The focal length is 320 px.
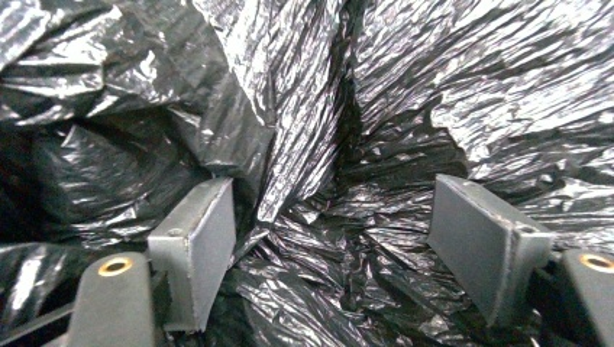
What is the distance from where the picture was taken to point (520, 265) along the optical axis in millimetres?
65

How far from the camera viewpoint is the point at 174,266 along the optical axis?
2.52 inches
